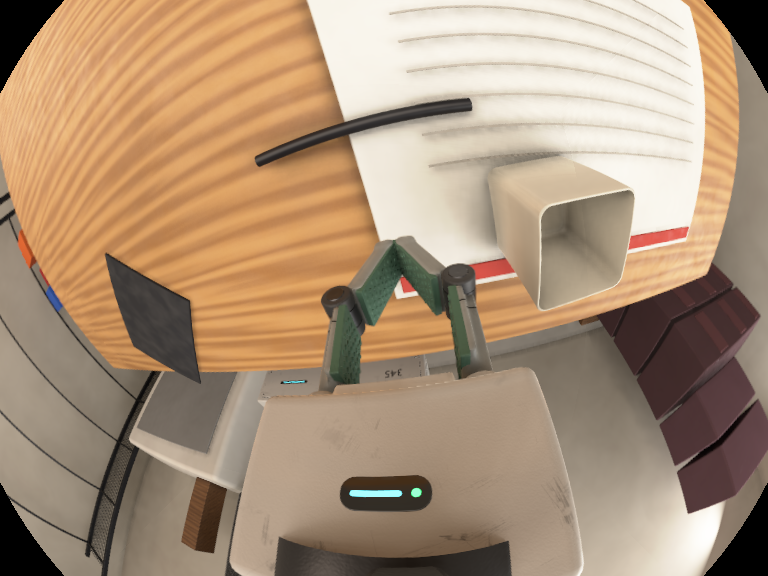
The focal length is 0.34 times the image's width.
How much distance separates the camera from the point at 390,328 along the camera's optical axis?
347 millimetres

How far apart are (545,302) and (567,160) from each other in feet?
0.42

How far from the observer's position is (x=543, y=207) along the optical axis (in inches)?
5.00

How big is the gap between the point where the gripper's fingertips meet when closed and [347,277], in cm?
14.9

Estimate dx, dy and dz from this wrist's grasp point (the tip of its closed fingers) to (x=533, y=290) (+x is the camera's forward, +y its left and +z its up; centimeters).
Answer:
(1.6, -10.4, -1.8)

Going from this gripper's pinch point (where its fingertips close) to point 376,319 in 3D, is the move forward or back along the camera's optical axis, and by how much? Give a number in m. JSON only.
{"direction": "back", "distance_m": 0.021}

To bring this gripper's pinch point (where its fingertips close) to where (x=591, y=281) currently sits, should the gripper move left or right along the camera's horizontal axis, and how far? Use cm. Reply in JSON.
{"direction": "right", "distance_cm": 17.0}

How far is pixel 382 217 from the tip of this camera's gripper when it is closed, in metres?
0.10

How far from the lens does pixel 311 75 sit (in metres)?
0.17

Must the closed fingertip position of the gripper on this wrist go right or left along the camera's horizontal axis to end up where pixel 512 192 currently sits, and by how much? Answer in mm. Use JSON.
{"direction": "right", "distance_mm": 83}

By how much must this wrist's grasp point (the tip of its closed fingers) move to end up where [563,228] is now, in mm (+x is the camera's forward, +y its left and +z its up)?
(75, -188, 49)

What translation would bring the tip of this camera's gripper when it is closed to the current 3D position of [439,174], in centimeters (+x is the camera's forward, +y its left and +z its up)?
(5.5, -4.0, 8.5)

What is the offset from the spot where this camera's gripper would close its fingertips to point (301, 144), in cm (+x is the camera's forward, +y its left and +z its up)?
(2.8, 7.8, 10.3)

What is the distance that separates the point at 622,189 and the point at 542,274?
108 mm

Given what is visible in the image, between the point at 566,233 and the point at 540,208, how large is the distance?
0.15 meters

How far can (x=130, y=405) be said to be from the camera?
1.34 metres

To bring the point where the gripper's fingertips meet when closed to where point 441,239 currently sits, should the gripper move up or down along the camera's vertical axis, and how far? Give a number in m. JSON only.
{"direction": "up", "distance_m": 0.032}

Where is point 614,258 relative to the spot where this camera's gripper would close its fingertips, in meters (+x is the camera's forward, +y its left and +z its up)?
(0.000, -0.186, 0.009)

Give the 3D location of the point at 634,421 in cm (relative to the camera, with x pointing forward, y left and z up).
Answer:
(86.3, -147.7, -78.7)

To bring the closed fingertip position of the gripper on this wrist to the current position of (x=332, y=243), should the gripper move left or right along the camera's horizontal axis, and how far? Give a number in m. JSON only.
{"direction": "left", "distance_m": 0.064}
